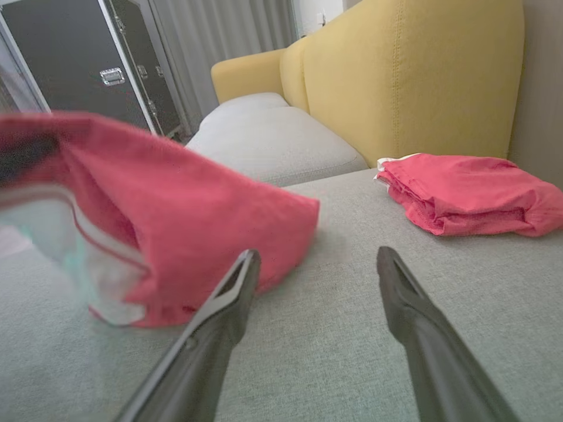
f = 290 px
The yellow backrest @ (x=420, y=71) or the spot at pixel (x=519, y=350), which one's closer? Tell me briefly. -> The spot at pixel (x=519, y=350).
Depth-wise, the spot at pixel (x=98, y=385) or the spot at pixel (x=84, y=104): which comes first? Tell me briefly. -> The spot at pixel (x=98, y=385), it seems.
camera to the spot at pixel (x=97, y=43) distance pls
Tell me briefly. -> 2.28 m, roughly.
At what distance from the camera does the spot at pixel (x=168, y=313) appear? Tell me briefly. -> Maybe 0.24 m.
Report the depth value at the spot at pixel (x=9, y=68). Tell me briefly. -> Roughly 3.13 m.
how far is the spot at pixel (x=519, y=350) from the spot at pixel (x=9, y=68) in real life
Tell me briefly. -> That's roughly 4.37 m.
